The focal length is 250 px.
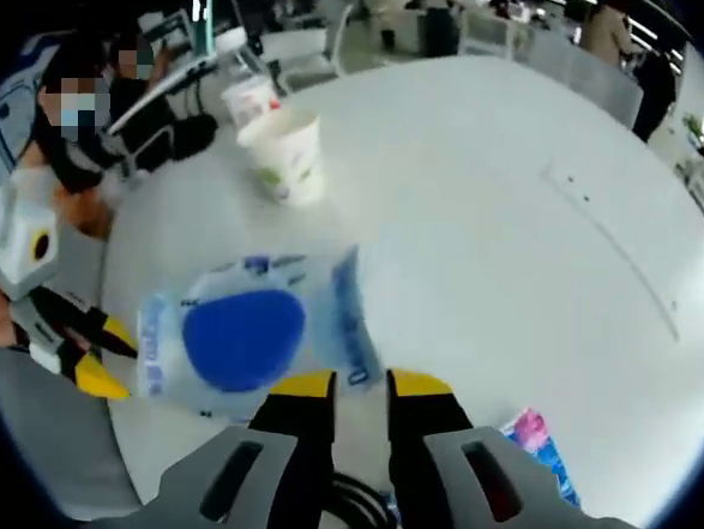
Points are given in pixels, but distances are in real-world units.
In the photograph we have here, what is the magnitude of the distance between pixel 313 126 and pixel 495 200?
177 millimetres

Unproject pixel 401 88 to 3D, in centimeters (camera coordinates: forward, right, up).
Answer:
(37.0, 8.8, 31.4)

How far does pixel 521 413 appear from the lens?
0.116 meters

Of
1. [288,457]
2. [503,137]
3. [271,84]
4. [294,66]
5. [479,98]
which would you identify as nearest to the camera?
[288,457]

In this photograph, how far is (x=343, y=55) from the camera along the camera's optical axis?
9.118 feet

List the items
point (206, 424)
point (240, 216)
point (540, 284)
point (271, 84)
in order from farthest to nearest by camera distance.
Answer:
1. point (240, 216)
2. point (271, 84)
3. point (540, 284)
4. point (206, 424)

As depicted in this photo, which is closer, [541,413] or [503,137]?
[541,413]

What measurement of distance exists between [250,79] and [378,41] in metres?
4.126

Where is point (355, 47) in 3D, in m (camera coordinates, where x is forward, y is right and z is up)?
(2.903, 0.057, 3.376)

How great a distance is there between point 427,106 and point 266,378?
400mm

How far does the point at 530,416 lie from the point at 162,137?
1668mm

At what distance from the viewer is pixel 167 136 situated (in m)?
1.016

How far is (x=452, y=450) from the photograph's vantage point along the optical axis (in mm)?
47

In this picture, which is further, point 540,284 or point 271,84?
point 271,84

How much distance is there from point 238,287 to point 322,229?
8.6 centimetres

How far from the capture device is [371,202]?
227 millimetres

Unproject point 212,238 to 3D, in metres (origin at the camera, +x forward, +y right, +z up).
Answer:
(0.234, -0.143, 0.026)

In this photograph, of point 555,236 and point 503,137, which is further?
point 503,137

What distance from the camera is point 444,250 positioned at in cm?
19.1

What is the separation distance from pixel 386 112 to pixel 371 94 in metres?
0.085

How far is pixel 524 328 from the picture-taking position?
0.487 ft

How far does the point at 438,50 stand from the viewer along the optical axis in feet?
7.026

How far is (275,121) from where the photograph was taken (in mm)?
203
